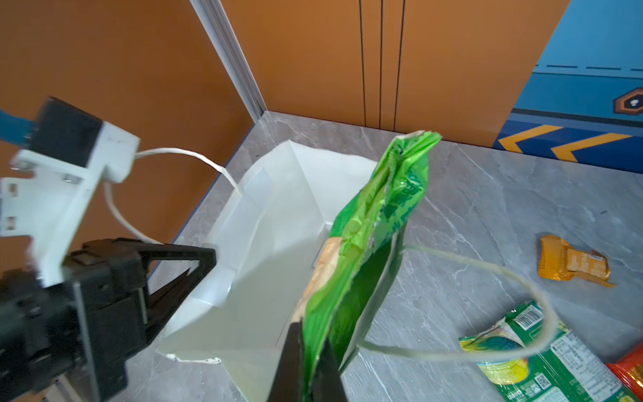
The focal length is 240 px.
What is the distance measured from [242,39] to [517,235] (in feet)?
2.244

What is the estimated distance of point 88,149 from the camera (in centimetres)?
12.8

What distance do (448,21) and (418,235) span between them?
0.329m

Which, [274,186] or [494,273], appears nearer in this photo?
[274,186]

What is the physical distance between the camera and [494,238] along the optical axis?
1.393ft

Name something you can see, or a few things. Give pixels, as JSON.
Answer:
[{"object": "green crisp packet", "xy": [372, 220]}, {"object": "paper bag", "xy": [269, 250]}]

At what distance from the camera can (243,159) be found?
2.078 feet

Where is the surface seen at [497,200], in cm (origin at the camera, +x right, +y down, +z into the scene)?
(31.6, -0.2, 45.5)

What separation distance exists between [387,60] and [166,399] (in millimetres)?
698

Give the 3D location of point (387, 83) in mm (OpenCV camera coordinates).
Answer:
(136, -232, 509)

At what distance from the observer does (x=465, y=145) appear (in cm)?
52.3

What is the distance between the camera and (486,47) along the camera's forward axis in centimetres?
39.1

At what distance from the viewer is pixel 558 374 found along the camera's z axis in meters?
0.312

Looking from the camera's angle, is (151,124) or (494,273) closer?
(494,273)

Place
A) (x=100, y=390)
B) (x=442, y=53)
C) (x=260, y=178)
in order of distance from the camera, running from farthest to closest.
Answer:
1. (x=442, y=53)
2. (x=260, y=178)
3. (x=100, y=390)

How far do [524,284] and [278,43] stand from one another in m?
0.627

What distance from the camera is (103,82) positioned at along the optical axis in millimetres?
393

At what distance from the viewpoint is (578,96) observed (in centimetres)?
39.8
